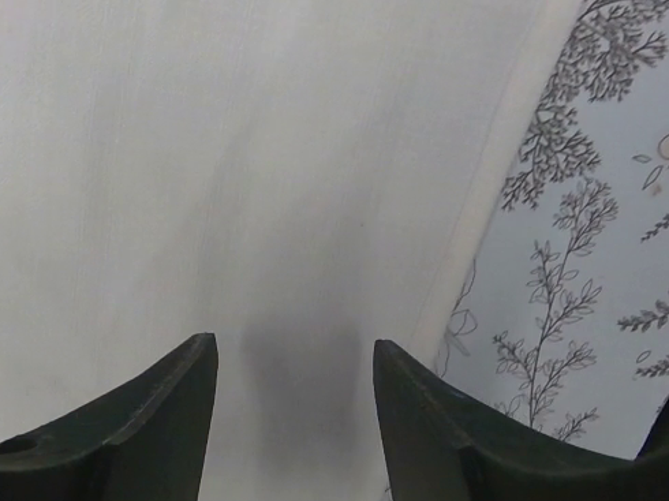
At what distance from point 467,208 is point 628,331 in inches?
2.74

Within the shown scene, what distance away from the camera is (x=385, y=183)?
161mm

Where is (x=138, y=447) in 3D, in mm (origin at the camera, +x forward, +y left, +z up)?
(77, 30, -30)

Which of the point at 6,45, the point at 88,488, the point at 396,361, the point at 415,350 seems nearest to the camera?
the point at 88,488

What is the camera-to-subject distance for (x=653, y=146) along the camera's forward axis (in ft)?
0.533

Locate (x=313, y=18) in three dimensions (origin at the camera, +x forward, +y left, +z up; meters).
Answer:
(0.147, 0.006, 0.062)

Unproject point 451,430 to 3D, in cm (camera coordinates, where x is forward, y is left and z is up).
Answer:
(8.2, -1.8, -2.8)

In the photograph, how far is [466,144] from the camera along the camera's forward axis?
0.521 ft

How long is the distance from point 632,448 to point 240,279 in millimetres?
150

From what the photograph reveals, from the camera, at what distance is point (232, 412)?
0.179 m

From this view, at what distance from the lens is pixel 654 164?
0.164 metres

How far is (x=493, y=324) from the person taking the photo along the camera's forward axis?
17.5 centimetres

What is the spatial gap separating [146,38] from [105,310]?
0.083 m

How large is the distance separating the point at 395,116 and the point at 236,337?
0.275 ft

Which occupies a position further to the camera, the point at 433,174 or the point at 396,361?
the point at 433,174

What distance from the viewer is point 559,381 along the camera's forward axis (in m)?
0.182

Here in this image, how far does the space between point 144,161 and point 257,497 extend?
12.5 cm

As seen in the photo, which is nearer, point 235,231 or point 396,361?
point 396,361

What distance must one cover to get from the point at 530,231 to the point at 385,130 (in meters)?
0.054

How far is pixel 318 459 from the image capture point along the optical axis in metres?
0.186

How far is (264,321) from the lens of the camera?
0.171 meters

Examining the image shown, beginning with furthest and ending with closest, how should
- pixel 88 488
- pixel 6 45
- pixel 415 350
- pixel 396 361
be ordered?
pixel 415 350
pixel 6 45
pixel 396 361
pixel 88 488
